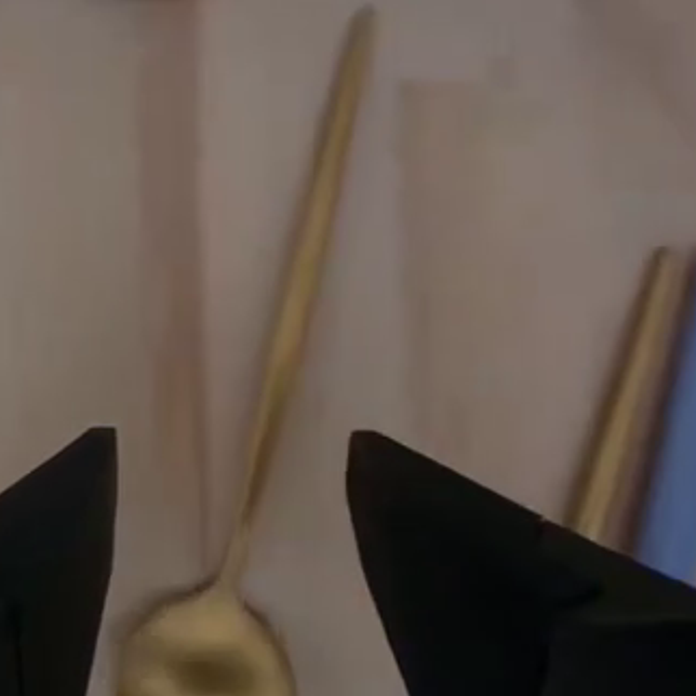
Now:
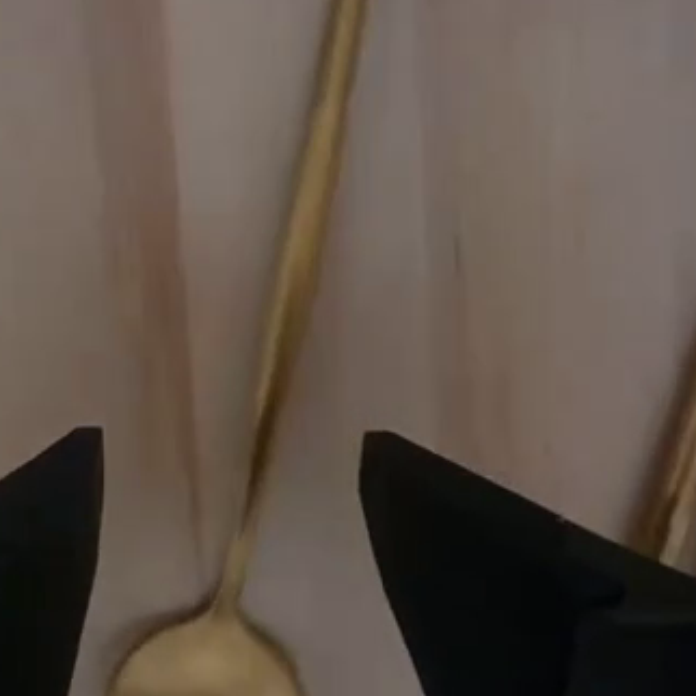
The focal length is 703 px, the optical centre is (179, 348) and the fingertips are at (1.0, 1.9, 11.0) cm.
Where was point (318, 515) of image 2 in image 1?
[309, 524]
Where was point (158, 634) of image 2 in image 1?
[167, 606]
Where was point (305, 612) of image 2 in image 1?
[293, 599]
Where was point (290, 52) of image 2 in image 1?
[302, 143]
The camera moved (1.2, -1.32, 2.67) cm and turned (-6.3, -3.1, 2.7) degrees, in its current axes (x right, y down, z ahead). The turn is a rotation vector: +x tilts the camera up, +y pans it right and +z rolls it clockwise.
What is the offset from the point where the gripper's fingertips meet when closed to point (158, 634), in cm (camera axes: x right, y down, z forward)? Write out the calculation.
Match in image 1: (167, 606)
Lens distortion: small
Corrected for the turn = (167, 606) rotated by (6.3, 3.1, -2.7) degrees = (215, 521)
Parallax in y = 521 - 634 = -113 px
Pixels from centre = 521 - 348 = 173 px
Depth = (focal length * move down - pixels from centre * move ahead) / parallax = (703 * (-1.32) - 173 * 2.67) / (-113) = (-927.96 - 461.91) / (-113) = -1389.87 / (-113) = 12.3 cm
Right of the camera = (x - centre x) * depth / focal length = (158 - 179) * 12.3 / 703 = -0.4 cm
Down from the camera = (y - centre y) * depth / focal length = (634 - 348) * 12.3 / 703 = 5.0 cm
Offset = (right, down, depth) - fingertips = (-0.4, 5.0, 12.3) - (1.0, 1.9, 11.0) = (-1.4, 3.1, 1.3) cm
Between the fingers? no
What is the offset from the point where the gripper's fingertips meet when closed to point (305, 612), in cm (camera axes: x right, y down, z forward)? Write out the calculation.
Match in image 1: (293, 599)
Lens distortion: small
Corrected for the turn = (293, 599) rotated by (6.3, 3.1, -2.7) degrees = (338, 511)
Parallax in y = 511 - 612 = -101 px
Pixels from centre = 511 - 348 = 163 px
Depth = (focal length * move down - pixels from centre * move ahead) / parallax = (703 * (-1.32) - 163 * 2.67) / (-101) = (-927.96 - 435.21) / (-101) = -1363.17 / (-101) = 13.5 cm
Right of the camera = (x - centre x) * depth / focal length = (305 - 179) * 13.5 / 703 = 2.4 cm
Down from the camera = (y - centre y) * depth / focal length = (612 - 348) * 13.5 / 703 = 5.1 cm
Offset = (right, down, depth) - fingertips = (2.4, 5.1, 13.5) - (1.0, 1.9, 11.0) = (1.4, 3.2, 2.5) cm
Between the fingers? no
